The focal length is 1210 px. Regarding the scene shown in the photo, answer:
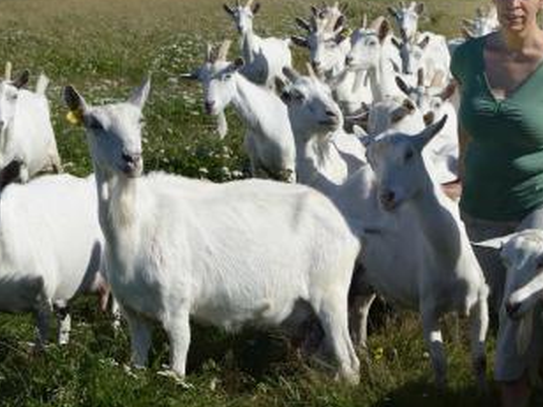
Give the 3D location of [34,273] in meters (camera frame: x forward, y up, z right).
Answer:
(7.86, -0.45, -1.51)

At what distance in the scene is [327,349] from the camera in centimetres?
756

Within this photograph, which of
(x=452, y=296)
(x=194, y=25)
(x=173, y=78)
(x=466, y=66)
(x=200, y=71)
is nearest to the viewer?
(x=466, y=66)

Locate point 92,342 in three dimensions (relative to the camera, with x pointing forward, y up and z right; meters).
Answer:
(7.89, -0.90, -1.15)

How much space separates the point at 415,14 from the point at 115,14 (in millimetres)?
10553

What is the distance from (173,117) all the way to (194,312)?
8418mm

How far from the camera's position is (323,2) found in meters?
37.2

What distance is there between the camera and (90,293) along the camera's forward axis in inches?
355

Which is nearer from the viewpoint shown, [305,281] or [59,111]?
[305,281]

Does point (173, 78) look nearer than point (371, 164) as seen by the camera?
No

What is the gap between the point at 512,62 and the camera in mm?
6088

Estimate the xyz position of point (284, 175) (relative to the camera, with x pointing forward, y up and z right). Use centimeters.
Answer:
(1314, 31, 15)

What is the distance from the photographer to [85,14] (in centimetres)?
3053

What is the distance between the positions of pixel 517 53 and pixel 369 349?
276 centimetres

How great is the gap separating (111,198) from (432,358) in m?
2.12

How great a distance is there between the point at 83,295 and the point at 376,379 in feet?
8.89

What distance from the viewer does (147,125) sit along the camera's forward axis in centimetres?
1498

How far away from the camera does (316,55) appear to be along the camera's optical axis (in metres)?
16.5

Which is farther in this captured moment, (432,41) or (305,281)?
(432,41)

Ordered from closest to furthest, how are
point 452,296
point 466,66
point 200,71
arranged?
1. point 466,66
2. point 452,296
3. point 200,71

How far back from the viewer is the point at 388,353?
8014 mm

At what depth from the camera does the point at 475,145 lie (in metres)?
6.30

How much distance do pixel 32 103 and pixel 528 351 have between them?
7205 mm
